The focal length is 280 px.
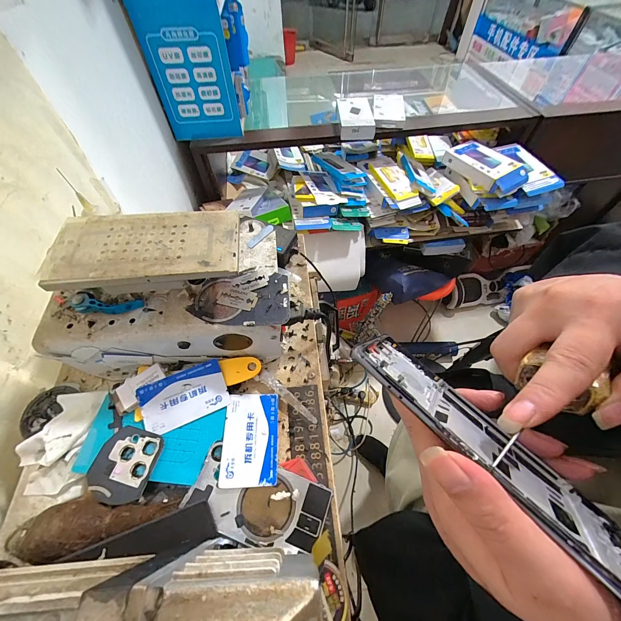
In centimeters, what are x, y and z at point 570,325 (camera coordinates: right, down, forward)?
(15.6, 0.9, 16.7)

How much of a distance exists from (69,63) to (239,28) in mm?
446

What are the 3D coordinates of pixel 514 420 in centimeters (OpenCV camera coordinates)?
(10.5, 5.7, 14.4)

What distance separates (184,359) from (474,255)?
162.4 centimetres

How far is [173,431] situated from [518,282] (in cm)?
184.6

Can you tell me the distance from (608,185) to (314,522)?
2053 millimetres

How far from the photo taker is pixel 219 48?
27.52 inches

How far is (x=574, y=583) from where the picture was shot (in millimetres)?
107

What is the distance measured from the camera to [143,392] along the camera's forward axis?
29.0cm

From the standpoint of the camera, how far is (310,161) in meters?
1.12

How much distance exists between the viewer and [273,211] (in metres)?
0.96

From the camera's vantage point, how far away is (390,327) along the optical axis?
155.3 centimetres

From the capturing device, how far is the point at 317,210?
0.96m

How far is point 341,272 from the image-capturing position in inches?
40.74

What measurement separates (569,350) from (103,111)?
32.51 inches

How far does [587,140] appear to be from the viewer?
44.81 inches

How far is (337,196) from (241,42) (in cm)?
47.5

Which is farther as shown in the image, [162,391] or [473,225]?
[473,225]

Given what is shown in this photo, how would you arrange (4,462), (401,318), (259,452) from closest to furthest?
(259,452) < (4,462) < (401,318)

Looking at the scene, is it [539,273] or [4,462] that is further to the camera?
[539,273]

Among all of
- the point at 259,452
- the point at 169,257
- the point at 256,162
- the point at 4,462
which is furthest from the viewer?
the point at 256,162

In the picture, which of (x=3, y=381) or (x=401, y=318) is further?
(x=401, y=318)

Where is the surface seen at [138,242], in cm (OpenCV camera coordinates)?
(-16.0, -6.3, 25.7)
